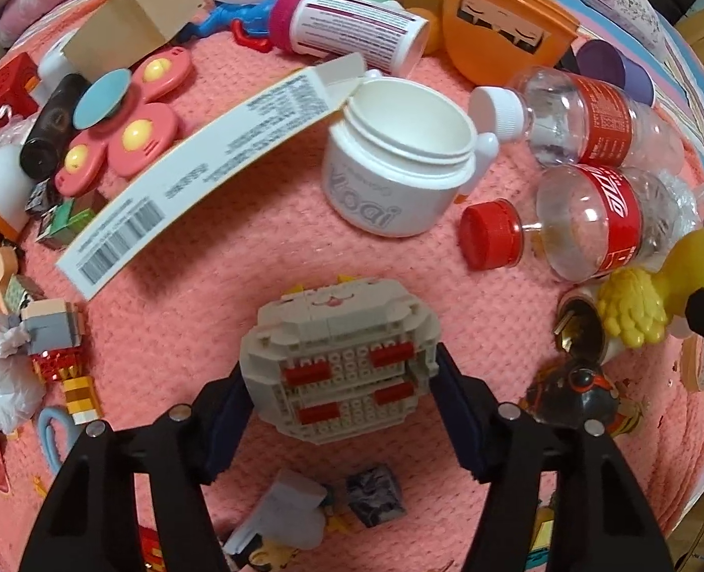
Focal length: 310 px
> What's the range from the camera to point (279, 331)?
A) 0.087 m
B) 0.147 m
A)
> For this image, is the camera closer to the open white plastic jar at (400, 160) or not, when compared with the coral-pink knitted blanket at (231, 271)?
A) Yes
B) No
A)
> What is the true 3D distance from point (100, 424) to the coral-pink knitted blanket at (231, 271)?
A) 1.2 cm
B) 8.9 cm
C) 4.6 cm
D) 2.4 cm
B)
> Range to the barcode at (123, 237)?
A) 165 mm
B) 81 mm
B)
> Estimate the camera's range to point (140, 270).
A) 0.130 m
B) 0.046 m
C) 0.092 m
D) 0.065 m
A)
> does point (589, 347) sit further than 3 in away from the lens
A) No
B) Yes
B)
